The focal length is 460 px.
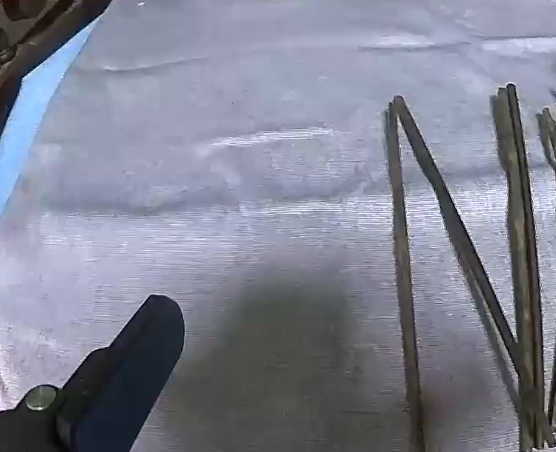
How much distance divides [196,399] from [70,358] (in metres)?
0.07

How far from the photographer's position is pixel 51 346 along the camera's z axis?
8.82 inches

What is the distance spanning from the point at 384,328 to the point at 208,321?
0.09 m

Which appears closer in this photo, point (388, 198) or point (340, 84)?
point (388, 198)

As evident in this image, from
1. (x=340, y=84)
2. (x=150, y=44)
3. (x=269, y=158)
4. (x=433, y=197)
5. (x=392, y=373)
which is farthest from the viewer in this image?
(x=150, y=44)

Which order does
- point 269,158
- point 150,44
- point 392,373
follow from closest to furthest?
point 392,373, point 269,158, point 150,44

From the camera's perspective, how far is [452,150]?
27.3 cm

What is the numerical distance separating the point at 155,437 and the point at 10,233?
17.1cm

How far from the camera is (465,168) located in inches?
10.32

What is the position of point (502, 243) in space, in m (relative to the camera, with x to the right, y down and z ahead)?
(0.121, 0.012, 0.228)

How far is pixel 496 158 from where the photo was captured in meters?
0.26

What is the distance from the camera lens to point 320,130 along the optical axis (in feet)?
0.97

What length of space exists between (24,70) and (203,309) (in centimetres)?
34.8

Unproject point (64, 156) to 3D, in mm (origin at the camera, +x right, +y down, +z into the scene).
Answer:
(-160, -45, 310)

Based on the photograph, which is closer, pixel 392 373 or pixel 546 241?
pixel 392 373

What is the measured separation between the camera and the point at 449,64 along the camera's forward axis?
32.6 cm

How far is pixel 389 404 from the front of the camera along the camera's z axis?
0.19 m

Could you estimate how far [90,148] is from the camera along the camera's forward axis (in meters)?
0.31

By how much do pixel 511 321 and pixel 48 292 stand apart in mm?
253

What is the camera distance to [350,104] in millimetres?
310

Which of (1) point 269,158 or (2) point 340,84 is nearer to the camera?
(1) point 269,158

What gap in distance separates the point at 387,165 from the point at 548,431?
17.8 centimetres

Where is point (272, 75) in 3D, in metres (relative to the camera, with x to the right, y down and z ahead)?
(-0.007, -0.115, 0.340)
